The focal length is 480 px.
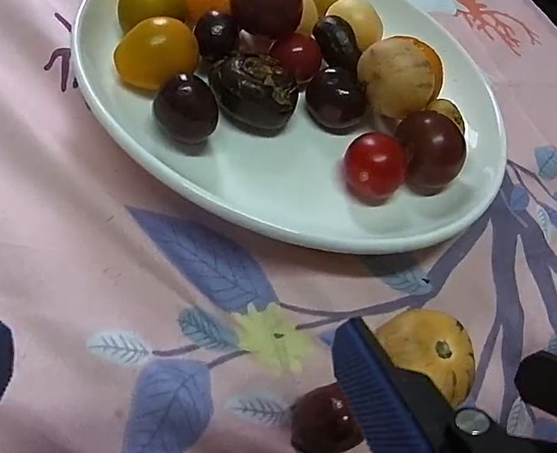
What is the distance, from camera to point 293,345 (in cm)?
19.3

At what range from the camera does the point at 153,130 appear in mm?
222

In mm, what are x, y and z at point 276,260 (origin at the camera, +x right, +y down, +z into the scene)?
(-1, 15, 214)

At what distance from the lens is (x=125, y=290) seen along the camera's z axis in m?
0.185

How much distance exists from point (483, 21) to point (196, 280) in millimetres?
387

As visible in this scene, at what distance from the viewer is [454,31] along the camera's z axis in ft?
1.258

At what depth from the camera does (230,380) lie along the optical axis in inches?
7.00

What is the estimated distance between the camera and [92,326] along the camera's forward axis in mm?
172

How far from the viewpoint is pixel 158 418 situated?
6.36 inches

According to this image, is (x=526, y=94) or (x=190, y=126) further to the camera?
(x=526, y=94)

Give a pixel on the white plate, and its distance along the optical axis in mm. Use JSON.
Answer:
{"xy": [478, 198], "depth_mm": 234}

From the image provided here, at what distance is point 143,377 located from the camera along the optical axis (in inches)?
6.62

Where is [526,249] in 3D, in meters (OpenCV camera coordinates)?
(0.151, 0.016, 0.263)

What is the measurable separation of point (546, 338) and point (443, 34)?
0.214 metres

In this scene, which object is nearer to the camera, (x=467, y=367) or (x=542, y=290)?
(x=467, y=367)

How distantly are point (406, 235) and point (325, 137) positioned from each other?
0.250 ft

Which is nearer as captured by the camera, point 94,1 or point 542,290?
point 94,1

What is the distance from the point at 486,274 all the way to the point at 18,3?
0.327 m
